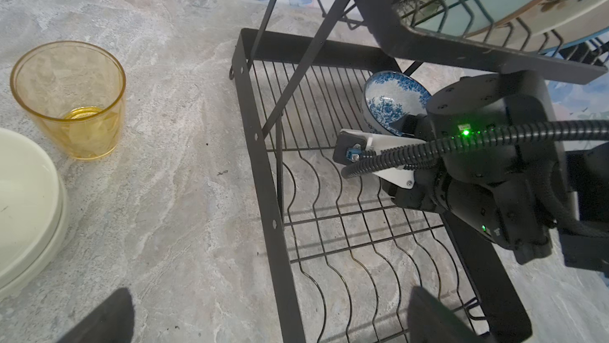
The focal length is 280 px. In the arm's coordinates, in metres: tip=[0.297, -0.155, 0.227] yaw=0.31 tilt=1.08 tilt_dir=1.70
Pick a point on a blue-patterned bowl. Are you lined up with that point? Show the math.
Blue-patterned bowl: at (392, 102)
Going straight down, the gripper lands at: (193, 327)
Offset right in the image ≈ 0.265 m
Offset up in the image ≈ 0.287 m
Image right, in the arm's axes = (cos(yaw), sin(yaw)) = (cos(0.31), sin(0.31)) = (0.952, 0.305)
Image up, in the arm's axes = (-sin(yaw), cos(yaw)) = (-0.305, 0.952)
Move = offset right * image right + offset up * image up = 0.265 * (0.952, 0.305) + 0.287 * (-0.305, 0.952) = (0.165, 0.354) m
Target = tip + move = (0.297, -0.155) + (0.165, 0.354) = (0.462, 0.199) m
Distance to move = sqrt(0.165^2 + 0.354^2) = 0.391 m
Lined up (within 0.02 m)? 0.391 >= 0.02, so no
